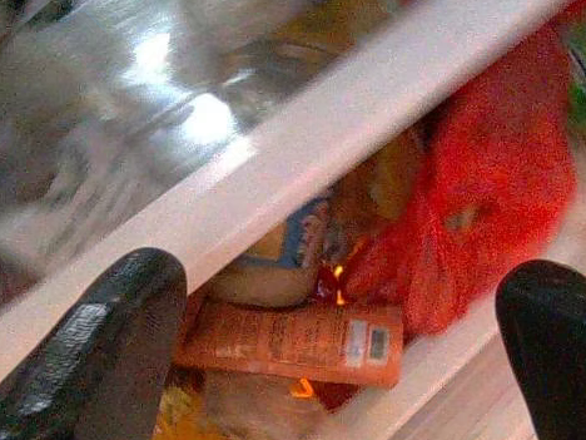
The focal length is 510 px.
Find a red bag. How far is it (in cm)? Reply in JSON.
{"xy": [496, 203], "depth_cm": 26.8}
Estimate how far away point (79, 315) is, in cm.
7.2
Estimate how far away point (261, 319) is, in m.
0.29
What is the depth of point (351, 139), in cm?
14.2
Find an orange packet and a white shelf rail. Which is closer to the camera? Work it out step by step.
Orange packet: at (293, 342), depth ≈ 28.3 cm
White shelf rail: at (319, 139), depth ≈ 14.2 cm
Depths: 14.2 < 28.3
Answer: white shelf rail
